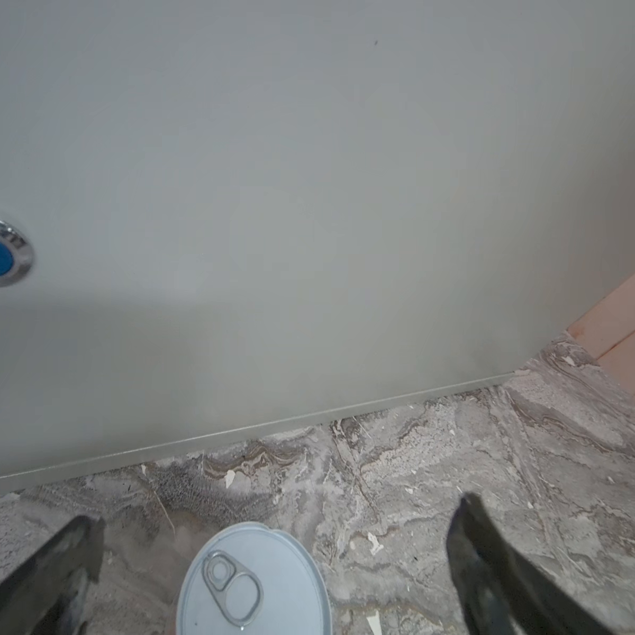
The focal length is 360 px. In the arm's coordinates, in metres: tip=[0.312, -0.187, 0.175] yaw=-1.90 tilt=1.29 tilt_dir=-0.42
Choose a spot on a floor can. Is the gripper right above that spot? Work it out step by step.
Floor can: pixel (250, 583)
Where the gripper would land: (203, 618)
Error right in the image ≈ 0.021 m
Error up in the image ≈ 0.015 m
Image right, in the arm's axes = (cos(yaw), sin(yaw)) = (cos(-1.90), sin(-1.90)) = (-0.323, -0.946)
Image up, in the arm's axes = (-sin(yaw), cos(yaw)) = (0.946, -0.323)
Move = error right × image right + error up × image up = 0.021 × (-0.323, -0.946) + 0.015 × (0.946, -0.323) = (0.007, -0.025) m
Goal = tip + move = (0.312, -0.187) + (0.007, -0.025) = (0.319, -0.212) m
Distance to move = √(0.007² + (-0.025)²) = 0.026 m
Lined up (within 0.02 m)? 0.026 ≥ 0.02, so no
